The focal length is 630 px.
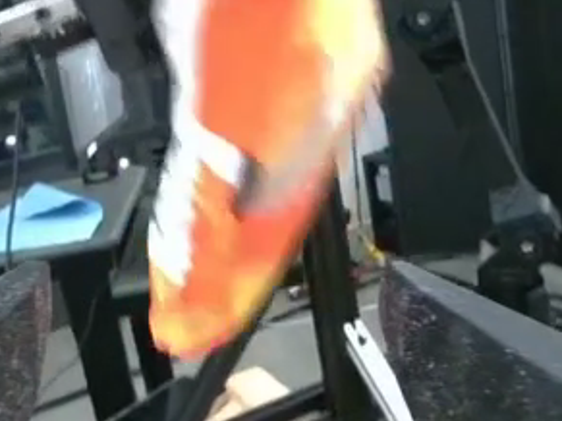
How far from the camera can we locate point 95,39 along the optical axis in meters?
0.23

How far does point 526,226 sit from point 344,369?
0.25m

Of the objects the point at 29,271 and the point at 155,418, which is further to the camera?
the point at 155,418

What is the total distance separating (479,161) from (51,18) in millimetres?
600

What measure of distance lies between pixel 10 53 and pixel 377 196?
324.7 centimetres

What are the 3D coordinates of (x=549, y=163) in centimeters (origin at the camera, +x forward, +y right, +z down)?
(257.8, 98.2, -18.4)

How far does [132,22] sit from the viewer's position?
21.9 centimetres

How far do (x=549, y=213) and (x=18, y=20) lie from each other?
63.0 centimetres

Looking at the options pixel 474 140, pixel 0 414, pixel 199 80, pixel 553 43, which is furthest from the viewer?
pixel 553 43

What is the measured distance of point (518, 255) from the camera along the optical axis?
73.3cm

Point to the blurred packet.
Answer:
(255,95)

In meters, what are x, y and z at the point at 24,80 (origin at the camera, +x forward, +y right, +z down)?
(0.233, -0.102, -0.052)

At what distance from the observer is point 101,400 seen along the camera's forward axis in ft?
3.27

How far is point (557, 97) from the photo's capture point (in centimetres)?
246.4

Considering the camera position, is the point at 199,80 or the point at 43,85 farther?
the point at 43,85

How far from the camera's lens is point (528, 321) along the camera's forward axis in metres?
0.09

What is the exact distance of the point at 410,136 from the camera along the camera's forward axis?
118.88 inches

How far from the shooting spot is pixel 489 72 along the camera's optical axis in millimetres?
2714
